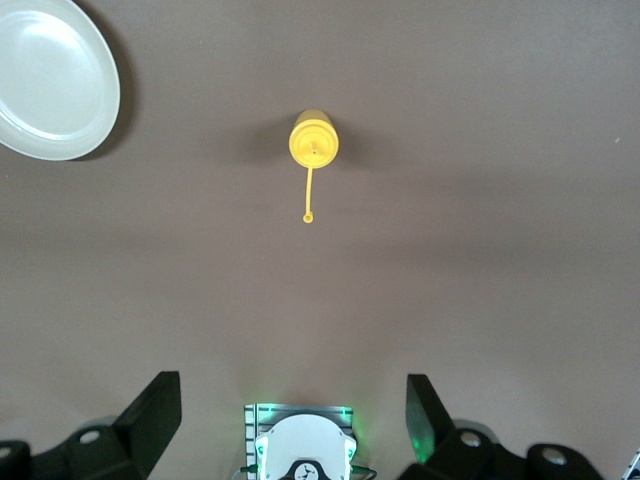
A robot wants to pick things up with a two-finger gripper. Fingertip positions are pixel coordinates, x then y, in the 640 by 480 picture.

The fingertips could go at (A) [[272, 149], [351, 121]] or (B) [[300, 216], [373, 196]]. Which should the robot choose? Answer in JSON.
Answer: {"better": "A", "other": "off_balance"}

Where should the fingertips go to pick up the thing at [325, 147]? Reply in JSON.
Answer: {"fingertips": [[271, 147], [347, 165]]}

